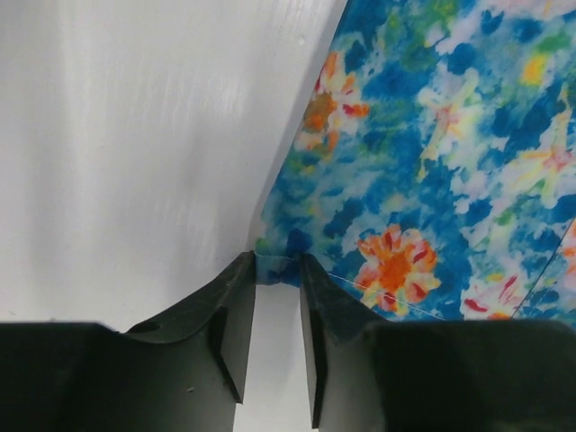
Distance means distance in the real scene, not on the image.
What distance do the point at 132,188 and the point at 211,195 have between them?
3.1 cm

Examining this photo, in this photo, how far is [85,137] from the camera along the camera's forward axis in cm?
13.0

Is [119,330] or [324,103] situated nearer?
[324,103]

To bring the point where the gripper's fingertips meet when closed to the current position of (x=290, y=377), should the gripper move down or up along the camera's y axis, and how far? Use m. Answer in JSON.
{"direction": "down", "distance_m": 0.060}

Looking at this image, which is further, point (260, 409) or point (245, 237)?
point (260, 409)

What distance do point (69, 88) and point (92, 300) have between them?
0.292ft

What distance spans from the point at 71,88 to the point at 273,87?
0.235 feet

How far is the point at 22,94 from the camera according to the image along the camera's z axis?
0.408ft

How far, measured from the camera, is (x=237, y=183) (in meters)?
0.136

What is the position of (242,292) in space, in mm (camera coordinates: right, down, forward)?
(-16, 23, 116)

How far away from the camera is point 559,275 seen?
5.86 inches

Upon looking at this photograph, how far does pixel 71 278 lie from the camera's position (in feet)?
0.499

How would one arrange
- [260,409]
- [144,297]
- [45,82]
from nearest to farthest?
1. [45,82]
2. [144,297]
3. [260,409]

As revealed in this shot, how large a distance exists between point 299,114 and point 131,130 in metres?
0.062

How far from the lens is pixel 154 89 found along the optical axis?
124 millimetres

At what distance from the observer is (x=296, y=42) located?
118 mm

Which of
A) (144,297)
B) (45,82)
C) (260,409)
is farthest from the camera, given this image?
(260,409)

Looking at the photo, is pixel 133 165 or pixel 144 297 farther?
pixel 144 297

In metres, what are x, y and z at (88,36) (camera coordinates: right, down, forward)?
(-0.068, -0.062, 0.117)

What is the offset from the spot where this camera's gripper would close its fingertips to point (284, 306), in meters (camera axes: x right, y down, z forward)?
(0.003, 0.022, 0.007)

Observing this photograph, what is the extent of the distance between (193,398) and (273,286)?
0.292 ft

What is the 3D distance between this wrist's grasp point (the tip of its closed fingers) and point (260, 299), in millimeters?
21

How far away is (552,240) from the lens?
14.2cm

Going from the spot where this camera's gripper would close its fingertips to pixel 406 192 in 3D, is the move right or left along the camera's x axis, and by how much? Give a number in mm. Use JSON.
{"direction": "right", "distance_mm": 49}

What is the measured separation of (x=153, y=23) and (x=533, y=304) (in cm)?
18.7

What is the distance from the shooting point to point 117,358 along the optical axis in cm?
4.1

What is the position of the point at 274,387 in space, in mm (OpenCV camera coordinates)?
(-8, 83, 174)
